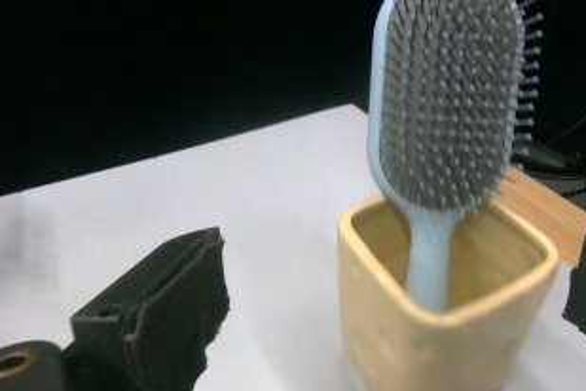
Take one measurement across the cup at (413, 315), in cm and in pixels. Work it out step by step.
True size ≈ 9.5 cm
Edge pixels: (341, 310), (530, 325)
Apparent size = √((530 − 341)² + (325 − 310)²) = 190 px
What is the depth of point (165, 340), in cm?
6.8
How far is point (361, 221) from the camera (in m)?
0.214
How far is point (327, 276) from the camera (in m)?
0.321
